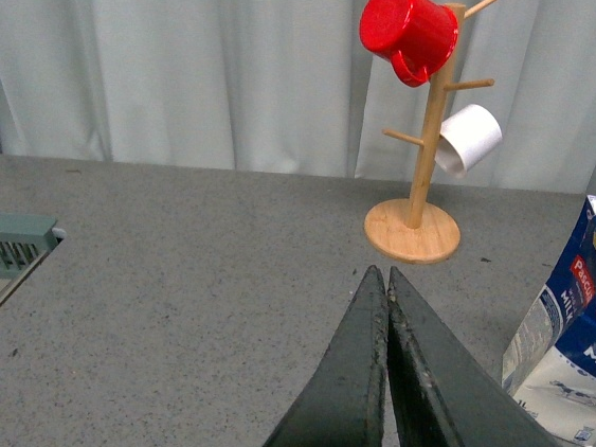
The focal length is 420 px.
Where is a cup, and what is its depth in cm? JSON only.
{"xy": [410, 31], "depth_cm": 37.0}
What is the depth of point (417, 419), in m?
0.072
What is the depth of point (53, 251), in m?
0.506
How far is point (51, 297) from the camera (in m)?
0.447
